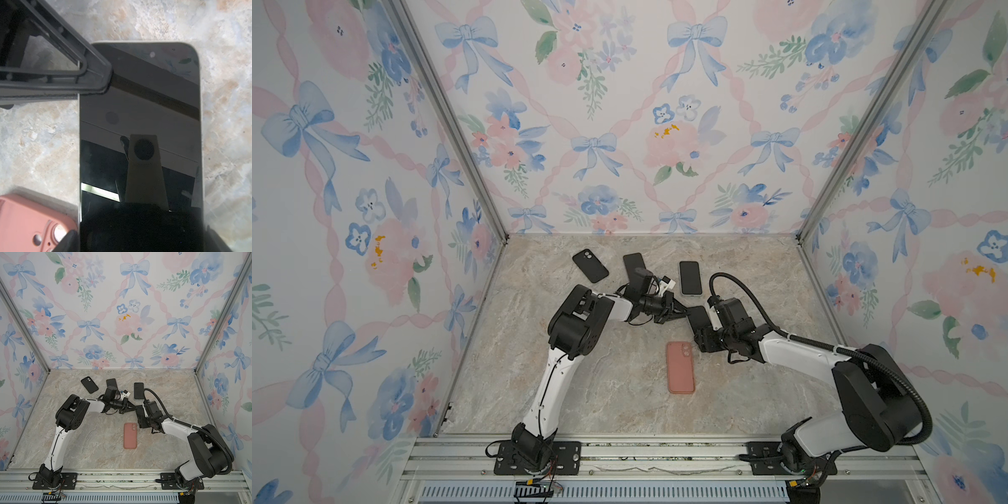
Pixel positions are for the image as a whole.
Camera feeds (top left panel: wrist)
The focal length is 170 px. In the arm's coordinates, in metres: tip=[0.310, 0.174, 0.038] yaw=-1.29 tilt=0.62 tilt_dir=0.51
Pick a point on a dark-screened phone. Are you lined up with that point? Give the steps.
Dark-screened phone: at (140, 123)
Spot straight below the gripper: (138, 240)
Gap right in the image ≈ 0.002 m
Gap up in the image ≈ 0.061 m
Image right, in the arm's axes = (cos(yaw), sin(yaw)) = (cos(-1.29), sin(-1.29)) = (0.277, -0.961)
Image up, in the arm's axes = (-sin(yaw), cos(yaw)) = (0.961, 0.277)
Move = gap right × image right + gap up × image up = 0.002 × (0.277, -0.961) + 0.061 × (0.961, 0.277) = (0.059, 0.015) m
New position = tip + move = (0.310, 0.174) + (0.059, 0.015) = (0.369, 0.189) m
Distance to move = √(0.059² + 0.015²) = 0.061 m
Lined up (within 0.02 m)? 0.061 ≥ 0.02, so no
